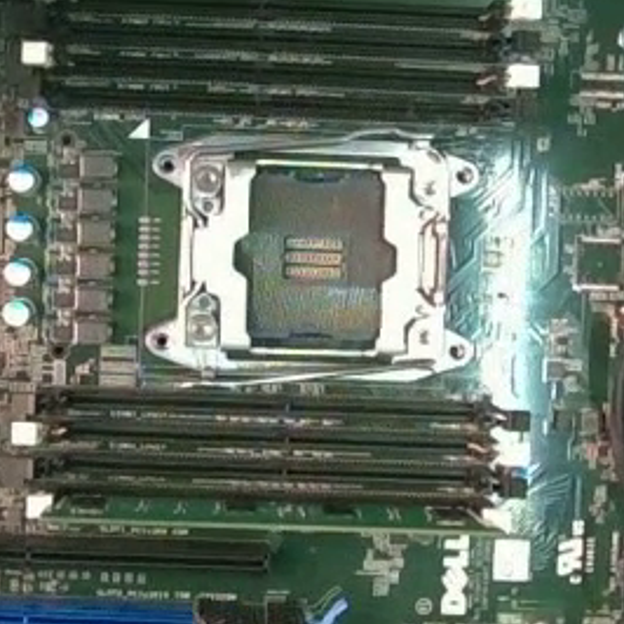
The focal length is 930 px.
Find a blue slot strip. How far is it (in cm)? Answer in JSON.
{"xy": [87, 618], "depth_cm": 28.9}
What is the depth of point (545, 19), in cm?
29.7
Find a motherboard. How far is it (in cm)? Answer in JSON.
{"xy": [254, 273], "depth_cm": 29.4}
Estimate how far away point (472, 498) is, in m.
0.296
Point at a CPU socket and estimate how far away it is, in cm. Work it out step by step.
Pixel: (313, 238)
Endpoints: (181, 252), (446, 260)
Apparent size = sqrt((446 - 181)^2 + (260 - 252)^2) = 265 px
Actual size ≈ 8.4 cm
Depth = focal length * actual size / apparent size = 930 * 8.4 / 265 = 29.5 cm
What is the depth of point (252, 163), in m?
0.290
